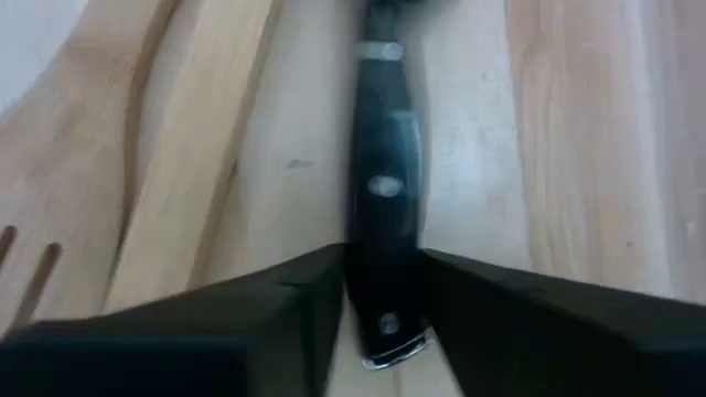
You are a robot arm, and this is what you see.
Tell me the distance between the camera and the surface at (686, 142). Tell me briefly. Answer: 9.9 cm from the camera.
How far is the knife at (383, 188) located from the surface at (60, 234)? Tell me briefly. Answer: 8.3 cm or so.
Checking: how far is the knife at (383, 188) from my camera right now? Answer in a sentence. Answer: The camera is 9.2 cm from the knife at (383, 188).
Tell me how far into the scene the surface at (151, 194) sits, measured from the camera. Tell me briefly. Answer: About 8.9 cm from the camera.
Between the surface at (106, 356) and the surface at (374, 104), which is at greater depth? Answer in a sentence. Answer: It's the surface at (374, 104).
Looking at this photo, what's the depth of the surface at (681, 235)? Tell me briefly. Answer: Close to 9.9 cm.
